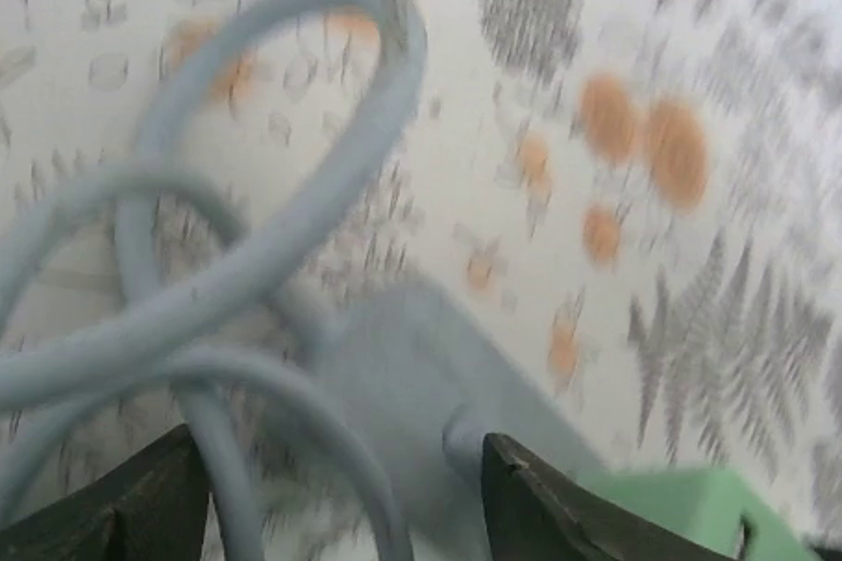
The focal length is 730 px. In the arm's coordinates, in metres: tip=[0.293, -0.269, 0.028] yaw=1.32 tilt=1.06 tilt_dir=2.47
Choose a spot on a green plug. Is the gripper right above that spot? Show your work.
Green plug: at (693, 510)
Spot straight below the gripper: (339, 444)
Error right in the picture ≈ 0.030 m
Error up in the picture ≈ -0.008 m
Picture right, in the arm's axes = (cos(yaw), sin(yaw)) = (cos(1.32), sin(1.32)) = (0.248, 0.969)
Picture up, in the arm's axes = (-sin(yaw), cos(yaw)) = (-0.969, 0.248)
Move = error right · picture right + error up · picture up = 0.030 · (0.248, 0.969) + (-0.008) · (-0.969, 0.248) = (0.015, 0.027) m
Target = tip + move = (0.293, -0.269) + (0.015, 0.027) = (0.308, -0.242) m
Length of the move = √(0.015² + 0.027²) = 0.031 m
Lined up (within 0.02 m)? 0.031 ≥ 0.02, so no
